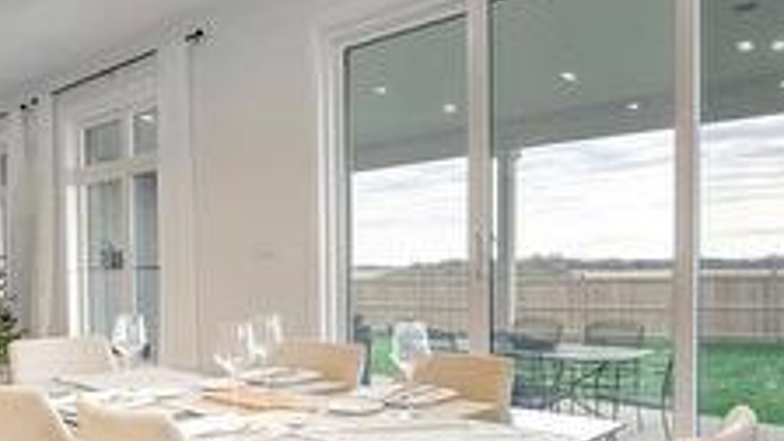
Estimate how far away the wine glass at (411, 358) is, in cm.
216.0
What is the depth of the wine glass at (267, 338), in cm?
220.2
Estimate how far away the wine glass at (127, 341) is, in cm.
235.5
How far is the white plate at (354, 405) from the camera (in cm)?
197.1
